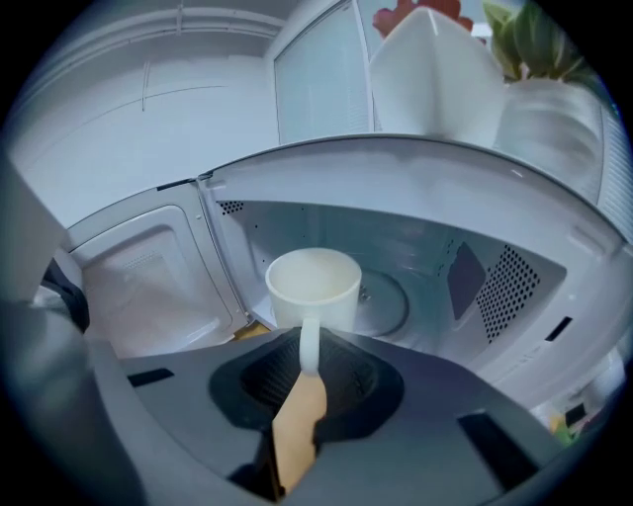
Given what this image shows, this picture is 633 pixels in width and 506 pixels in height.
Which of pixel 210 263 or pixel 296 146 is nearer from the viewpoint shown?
pixel 296 146

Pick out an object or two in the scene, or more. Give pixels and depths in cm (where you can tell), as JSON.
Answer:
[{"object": "white microwave", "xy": [495, 248]}, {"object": "cream cup", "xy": [314, 286], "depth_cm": 15.2}, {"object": "glass turntable", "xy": [389, 303]}]

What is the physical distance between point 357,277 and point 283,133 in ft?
5.313

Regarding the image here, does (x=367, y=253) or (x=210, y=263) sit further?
(x=367, y=253)

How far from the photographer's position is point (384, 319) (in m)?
0.206

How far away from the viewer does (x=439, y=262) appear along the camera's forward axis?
25.3cm

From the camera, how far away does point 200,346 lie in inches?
6.88

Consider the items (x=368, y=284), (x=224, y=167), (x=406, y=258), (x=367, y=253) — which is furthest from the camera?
(x=367, y=253)

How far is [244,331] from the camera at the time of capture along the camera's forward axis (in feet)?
0.791

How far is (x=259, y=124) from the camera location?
3.509ft

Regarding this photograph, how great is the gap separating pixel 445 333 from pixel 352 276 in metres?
0.163

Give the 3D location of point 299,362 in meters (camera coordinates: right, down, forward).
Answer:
(-0.012, 0.081, 0.097)

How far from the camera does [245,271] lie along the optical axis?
20.7 centimetres

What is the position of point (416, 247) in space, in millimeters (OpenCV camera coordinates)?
(218, -14, 284)

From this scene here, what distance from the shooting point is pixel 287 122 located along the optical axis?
1080 millimetres

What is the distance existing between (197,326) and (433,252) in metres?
0.444

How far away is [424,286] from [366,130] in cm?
85.2

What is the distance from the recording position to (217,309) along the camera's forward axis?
0.626 feet
